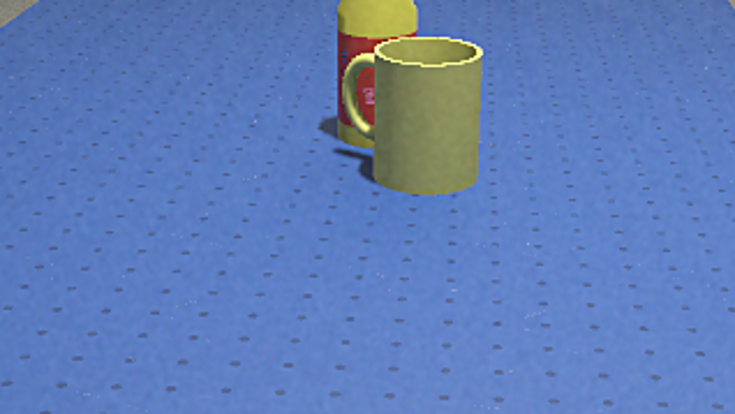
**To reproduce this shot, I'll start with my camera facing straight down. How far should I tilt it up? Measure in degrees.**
68°

